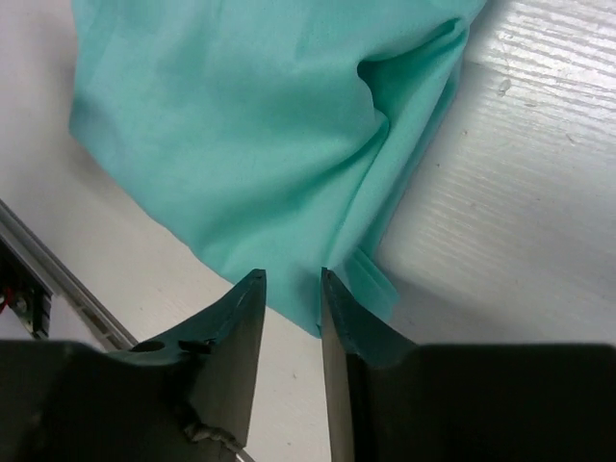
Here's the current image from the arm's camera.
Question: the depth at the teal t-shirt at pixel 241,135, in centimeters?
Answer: 17.7

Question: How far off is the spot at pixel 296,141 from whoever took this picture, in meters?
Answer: 0.159

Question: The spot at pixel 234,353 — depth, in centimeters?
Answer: 8.6

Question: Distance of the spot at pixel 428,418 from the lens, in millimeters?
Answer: 31

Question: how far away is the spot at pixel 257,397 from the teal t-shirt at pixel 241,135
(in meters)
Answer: 0.183

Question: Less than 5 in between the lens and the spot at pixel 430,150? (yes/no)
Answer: no

